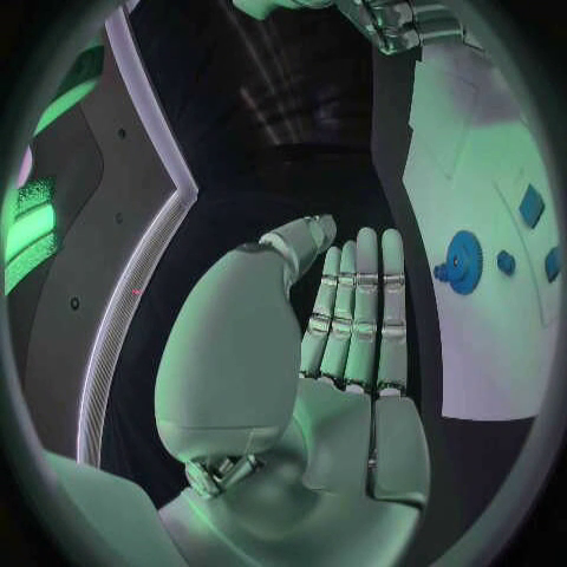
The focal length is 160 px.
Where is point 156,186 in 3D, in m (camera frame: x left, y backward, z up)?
(1.110, -1.019, 0.676)

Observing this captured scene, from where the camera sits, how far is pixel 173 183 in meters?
1.13

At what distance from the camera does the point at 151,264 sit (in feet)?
3.65

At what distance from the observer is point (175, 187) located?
3.792ft

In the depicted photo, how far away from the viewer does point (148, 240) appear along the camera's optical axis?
1058 millimetres

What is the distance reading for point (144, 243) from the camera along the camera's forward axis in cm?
103.9

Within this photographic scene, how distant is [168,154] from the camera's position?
3.339ft

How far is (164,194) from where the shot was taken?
1093mm

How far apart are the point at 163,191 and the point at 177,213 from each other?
20.8cm

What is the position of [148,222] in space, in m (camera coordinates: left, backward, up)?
(1.174, -1.039, 0.421)

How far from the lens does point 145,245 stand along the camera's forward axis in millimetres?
1050
